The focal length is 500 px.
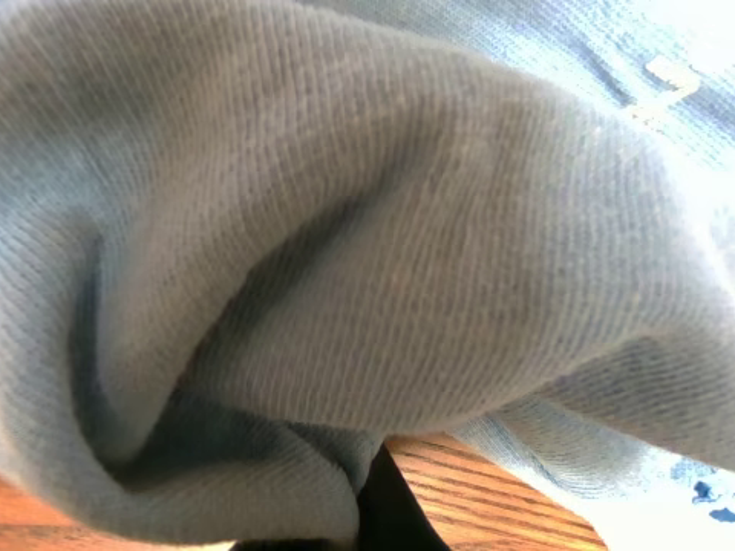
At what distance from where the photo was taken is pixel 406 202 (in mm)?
64

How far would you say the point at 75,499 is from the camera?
65mm

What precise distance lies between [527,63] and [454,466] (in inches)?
2.84

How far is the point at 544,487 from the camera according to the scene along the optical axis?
94 millimetres

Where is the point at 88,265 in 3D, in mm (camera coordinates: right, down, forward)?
(-39, -1, 67)

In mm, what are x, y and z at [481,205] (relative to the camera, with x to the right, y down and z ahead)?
(15, -9, 65)

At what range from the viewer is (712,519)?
0.319 ft

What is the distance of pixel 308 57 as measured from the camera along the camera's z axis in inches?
2.46

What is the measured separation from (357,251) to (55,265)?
4.1 cm

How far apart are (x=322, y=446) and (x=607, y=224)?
0.166 ft

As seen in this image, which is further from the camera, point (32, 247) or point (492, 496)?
point (492, 496)

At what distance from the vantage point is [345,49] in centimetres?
6.3

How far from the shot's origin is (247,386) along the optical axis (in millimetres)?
68

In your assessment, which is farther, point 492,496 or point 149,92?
point 492,496

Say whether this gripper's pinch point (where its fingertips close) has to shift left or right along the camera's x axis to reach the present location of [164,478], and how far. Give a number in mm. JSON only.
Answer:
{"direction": "left", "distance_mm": 24}

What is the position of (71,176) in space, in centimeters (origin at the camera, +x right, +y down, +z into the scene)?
(-4.1, -1.4, 6.7)

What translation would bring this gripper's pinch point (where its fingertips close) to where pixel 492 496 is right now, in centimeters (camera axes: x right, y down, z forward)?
(3.0, 1.0, 0.5)

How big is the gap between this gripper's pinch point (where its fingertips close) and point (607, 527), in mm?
55

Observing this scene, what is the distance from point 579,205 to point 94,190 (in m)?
0.07

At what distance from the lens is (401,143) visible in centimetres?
6.3

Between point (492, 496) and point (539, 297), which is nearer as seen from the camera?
point (539, 297)

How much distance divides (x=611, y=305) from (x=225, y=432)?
5.6cm

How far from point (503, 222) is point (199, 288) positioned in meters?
0.04

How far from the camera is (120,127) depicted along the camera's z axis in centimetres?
6.6
